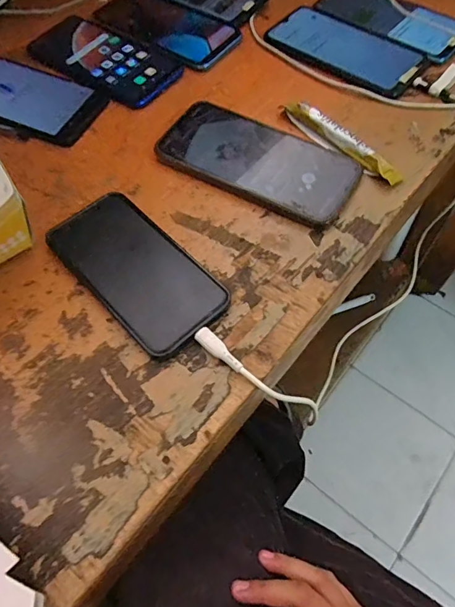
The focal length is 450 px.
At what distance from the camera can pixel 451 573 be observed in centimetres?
92.5

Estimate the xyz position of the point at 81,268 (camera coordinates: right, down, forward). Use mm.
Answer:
(-108, -26, 331)

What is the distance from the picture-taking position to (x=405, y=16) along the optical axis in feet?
1.555

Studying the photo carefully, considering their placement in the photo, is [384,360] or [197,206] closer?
[197,206]

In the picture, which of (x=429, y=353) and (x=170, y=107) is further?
(x=429, y=353)

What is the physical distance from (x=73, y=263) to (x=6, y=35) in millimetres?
345

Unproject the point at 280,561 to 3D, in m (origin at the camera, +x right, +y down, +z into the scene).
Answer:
(0.038, 0.185, 0.321)

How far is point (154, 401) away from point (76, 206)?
0.188 meters

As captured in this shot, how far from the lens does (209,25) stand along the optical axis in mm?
484

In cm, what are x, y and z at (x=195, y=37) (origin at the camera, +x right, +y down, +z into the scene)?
(-3.5, -28.3, 47.6)

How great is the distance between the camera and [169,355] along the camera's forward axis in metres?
0.308

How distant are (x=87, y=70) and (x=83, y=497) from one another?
40.7 centimetres

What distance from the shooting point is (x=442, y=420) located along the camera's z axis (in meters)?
1.084

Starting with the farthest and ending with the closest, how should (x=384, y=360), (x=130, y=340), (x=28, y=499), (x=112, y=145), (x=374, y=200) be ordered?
(x=384, y=360) → (x=112, y=145) → (x=374, y=200) → (x=130, y=340) → (x=28, y=499)

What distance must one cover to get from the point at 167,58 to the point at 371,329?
865 millimetres

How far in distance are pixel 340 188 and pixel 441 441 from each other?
914mm

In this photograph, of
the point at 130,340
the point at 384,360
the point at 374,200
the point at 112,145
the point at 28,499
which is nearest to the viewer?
the point at 28,499

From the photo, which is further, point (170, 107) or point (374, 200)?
point (170, 107)

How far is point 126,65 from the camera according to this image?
1.503 ft

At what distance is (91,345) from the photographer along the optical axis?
1.032 feet

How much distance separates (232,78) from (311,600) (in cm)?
45.6

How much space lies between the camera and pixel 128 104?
439 millimetres

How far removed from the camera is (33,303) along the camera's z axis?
333 mm
